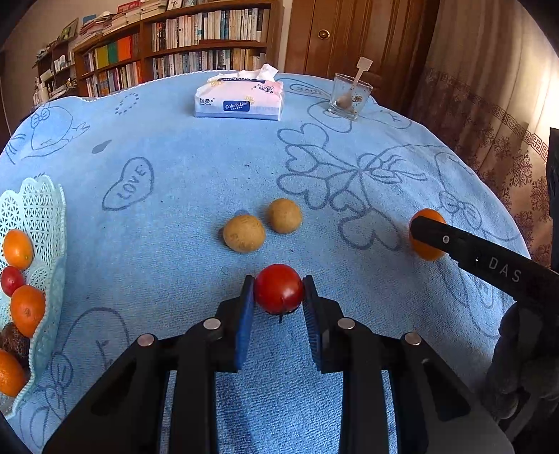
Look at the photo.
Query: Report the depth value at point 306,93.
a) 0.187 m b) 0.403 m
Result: b) 0.403 m
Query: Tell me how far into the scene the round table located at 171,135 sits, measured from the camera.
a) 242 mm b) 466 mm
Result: a) 242 mm
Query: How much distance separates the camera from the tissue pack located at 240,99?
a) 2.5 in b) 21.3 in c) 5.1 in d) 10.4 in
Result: d) 10.4 in
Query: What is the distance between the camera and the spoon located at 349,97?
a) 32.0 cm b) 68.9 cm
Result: a) 32.0 cm
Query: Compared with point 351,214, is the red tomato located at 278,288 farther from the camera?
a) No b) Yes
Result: a) No
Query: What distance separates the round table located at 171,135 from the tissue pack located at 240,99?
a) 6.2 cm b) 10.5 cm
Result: b) 10.5 cm
